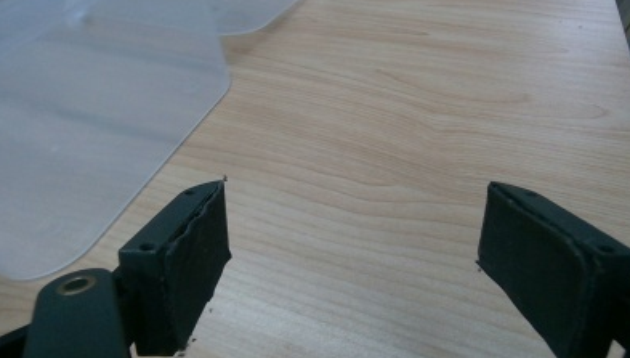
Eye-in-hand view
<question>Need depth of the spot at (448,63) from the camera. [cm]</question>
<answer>Roughly 24.4 cm from the viewpoint.</answer>
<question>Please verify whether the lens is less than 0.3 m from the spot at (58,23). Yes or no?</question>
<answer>Yes.</answer>
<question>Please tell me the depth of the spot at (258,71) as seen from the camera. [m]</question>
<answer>Approximately 0.254 m.</answer>
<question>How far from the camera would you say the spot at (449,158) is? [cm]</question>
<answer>It's about 18.9 cm away.</answer>
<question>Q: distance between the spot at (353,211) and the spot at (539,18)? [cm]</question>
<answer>Around 24.0 cm, point to point.</answer>
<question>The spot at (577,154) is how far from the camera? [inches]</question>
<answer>That's 7.2 in.</answer>
